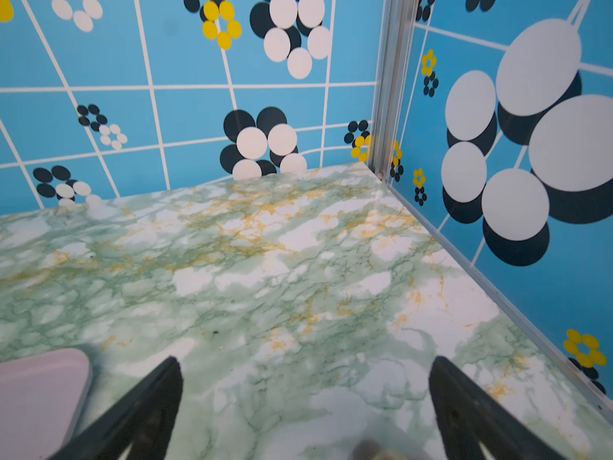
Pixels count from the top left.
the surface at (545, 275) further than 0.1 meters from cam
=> yes
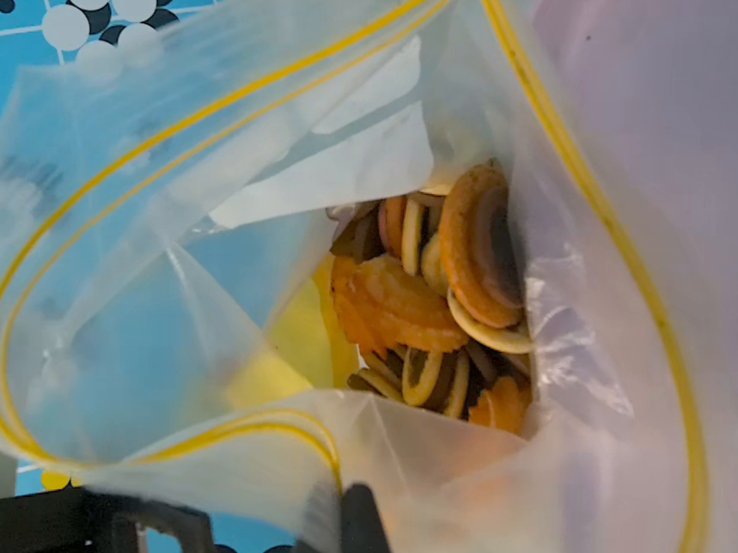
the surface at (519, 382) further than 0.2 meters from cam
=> no
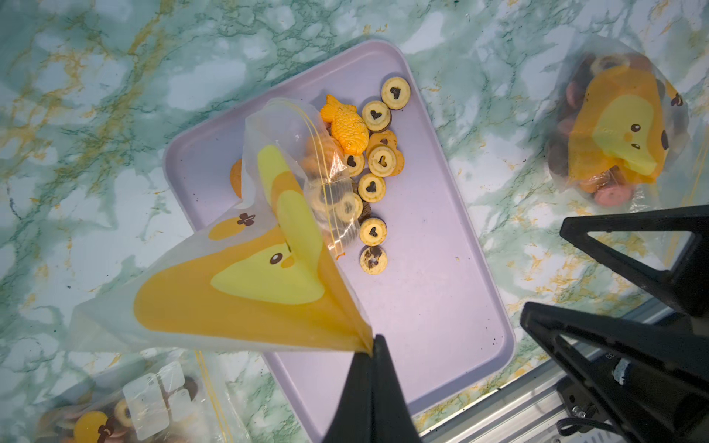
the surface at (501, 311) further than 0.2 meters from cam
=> yes
